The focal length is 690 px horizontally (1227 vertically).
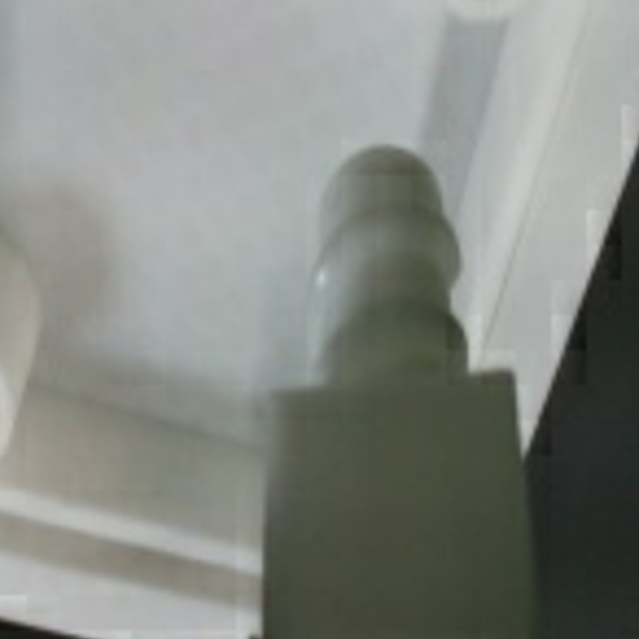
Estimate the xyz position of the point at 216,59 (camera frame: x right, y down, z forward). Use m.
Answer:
(-0.027, -0.039, 0.185)

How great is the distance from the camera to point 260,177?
200 millimetres

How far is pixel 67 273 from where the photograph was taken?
0.212 meters

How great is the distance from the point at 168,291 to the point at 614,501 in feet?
0.547

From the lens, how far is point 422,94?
18.9cm

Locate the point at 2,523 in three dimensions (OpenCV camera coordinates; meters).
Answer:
(-0.101, 0.037, 0.226)

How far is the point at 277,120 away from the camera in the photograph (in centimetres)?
19.3

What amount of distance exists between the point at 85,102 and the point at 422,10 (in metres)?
0.091

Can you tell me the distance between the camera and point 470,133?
0.630 feet

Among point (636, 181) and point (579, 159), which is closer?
point (579, 159)

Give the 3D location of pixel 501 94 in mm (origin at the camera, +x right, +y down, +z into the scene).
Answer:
(48, -34, 183)

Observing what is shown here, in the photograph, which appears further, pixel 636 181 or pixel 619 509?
pixel 619 509

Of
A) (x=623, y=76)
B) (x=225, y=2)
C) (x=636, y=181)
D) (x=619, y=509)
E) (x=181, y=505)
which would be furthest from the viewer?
(x=619, y=509)

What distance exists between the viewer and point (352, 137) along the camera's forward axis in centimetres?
19.4

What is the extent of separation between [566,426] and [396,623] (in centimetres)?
18.4

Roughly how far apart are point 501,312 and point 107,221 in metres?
0.114

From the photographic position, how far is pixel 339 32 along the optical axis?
18.2 centimetres

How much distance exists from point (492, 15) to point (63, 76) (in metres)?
0.112

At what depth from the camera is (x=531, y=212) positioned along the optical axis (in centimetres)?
17.2

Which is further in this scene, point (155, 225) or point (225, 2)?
point (155, 225)

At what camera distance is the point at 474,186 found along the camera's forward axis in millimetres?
194

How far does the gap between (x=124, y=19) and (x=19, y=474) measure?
90 mm

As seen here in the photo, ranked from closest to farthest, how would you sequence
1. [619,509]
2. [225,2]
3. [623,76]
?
[623,76] < [225,2] < [619,509]
